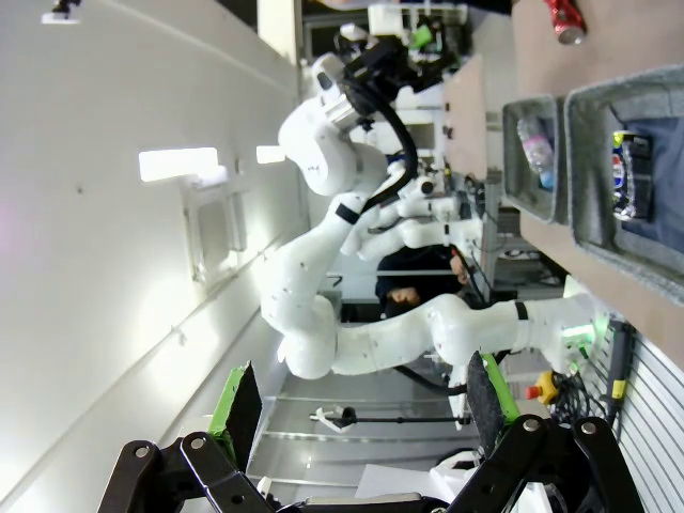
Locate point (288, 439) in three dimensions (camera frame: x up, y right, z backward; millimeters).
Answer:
(-1923, -563, -3999)

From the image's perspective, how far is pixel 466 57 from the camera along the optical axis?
4117mm

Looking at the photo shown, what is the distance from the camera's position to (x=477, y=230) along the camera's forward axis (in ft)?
5.763

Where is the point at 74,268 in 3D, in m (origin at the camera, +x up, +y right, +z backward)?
(-0.019, -1.298, -1.615)

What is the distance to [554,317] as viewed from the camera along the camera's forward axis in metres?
0.789

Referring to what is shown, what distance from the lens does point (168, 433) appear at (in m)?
2.227

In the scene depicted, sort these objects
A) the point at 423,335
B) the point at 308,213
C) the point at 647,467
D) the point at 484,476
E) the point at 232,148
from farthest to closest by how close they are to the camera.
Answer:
the point at 308,213 > the point at 232,148 > the point at 423,335 > the point at 647,467 > the point at 484,476

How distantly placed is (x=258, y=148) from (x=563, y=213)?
3.709m

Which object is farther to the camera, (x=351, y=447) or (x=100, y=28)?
(x=351, y=447)

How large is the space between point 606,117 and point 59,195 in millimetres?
2022

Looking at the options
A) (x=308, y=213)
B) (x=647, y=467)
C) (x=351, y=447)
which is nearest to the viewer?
(x=647, y=467)

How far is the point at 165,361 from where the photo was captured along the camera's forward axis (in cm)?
230.0

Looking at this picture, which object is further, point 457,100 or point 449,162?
point 449,162

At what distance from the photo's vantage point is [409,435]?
13.040 ft

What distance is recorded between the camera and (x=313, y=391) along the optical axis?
4466mm

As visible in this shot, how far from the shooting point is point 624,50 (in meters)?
0.378

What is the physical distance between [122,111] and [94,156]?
0.377 m

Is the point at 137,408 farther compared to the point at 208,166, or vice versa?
the point at 208,166

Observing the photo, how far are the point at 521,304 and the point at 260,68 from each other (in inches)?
158.91

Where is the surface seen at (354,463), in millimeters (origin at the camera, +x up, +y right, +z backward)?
(-2078, 158, -3748)

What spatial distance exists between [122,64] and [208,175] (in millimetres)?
1202

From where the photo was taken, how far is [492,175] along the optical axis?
1688 millimetres

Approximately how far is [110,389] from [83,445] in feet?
1.178
